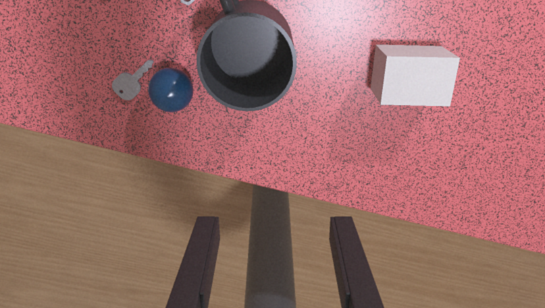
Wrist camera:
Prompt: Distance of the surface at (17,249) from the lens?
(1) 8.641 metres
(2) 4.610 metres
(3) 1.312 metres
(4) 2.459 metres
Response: 3

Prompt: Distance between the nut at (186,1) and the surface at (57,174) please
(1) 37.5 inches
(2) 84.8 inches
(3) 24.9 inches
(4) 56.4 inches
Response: 1

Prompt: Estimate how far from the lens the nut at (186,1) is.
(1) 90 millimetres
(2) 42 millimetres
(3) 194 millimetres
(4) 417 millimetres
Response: 4

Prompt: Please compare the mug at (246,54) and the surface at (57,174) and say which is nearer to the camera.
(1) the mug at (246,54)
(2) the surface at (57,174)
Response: 1

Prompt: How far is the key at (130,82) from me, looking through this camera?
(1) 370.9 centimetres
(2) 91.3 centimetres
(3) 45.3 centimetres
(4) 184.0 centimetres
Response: 3

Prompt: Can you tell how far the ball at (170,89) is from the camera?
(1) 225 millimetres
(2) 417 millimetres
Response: 2

